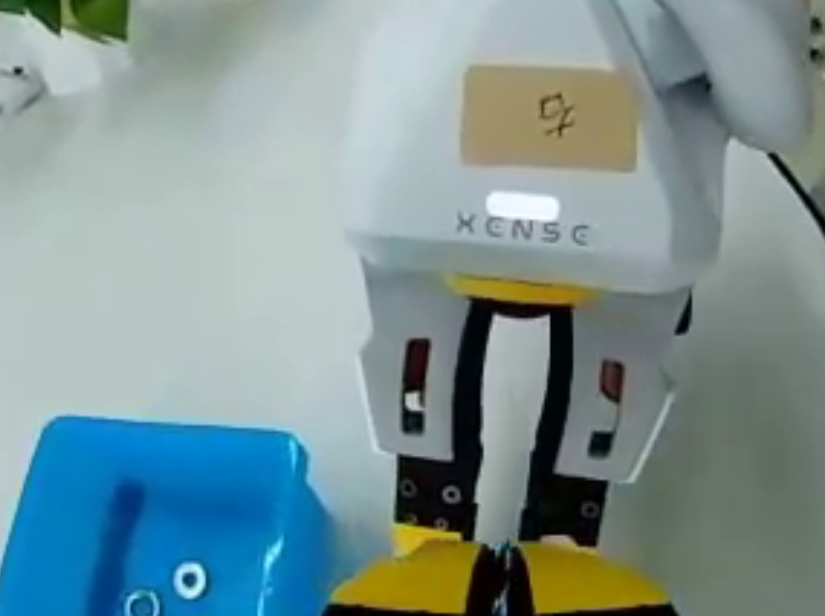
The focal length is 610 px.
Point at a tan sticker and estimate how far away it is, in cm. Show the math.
Location: (536, 120)
Edge pixels: (464, 113), (635, 122)
Size in the image = √((635 - 464)² + (122 - 113)²) = 171 px
Actual size ≈ 2.5 cm
Distance = focal length × actual size / size in the image = 610 × 2.5 / 171 = 8.9 cm
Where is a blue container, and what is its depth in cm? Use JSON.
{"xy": [125, 498], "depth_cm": 22.4}
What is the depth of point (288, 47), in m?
0.52
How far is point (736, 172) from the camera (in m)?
0.36
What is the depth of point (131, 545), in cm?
21.1
